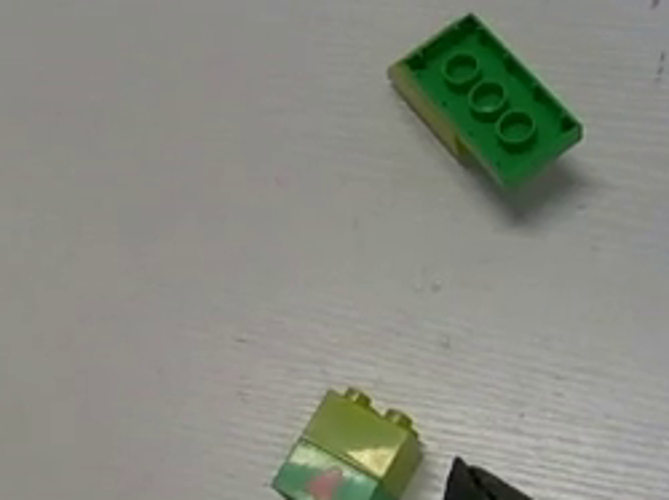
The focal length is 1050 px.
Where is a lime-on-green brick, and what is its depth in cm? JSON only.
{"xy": [504, 124], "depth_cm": 36.5}
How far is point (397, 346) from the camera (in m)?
0.381
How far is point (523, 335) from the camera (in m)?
0.367
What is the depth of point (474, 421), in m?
0.363
